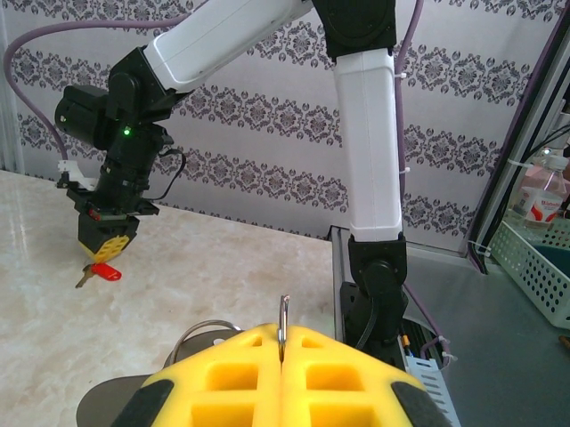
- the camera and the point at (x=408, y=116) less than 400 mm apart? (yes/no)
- No
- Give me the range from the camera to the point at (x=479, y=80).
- 609 mm
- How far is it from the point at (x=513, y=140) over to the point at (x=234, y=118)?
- 519 mm
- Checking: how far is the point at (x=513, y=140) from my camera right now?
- 629 mm
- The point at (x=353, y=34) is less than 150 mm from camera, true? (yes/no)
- No
